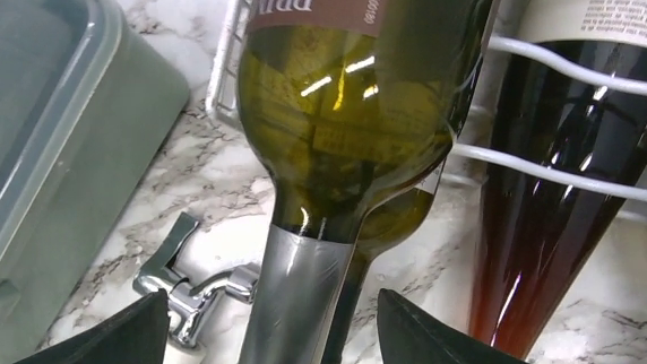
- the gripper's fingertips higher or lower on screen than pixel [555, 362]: Higher
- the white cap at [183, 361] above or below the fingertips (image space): Below
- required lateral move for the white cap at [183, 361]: Left
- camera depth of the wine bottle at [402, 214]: 8.7 in
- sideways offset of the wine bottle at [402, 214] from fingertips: Right 2.5 in
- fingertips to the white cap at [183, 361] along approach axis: 1.9 in
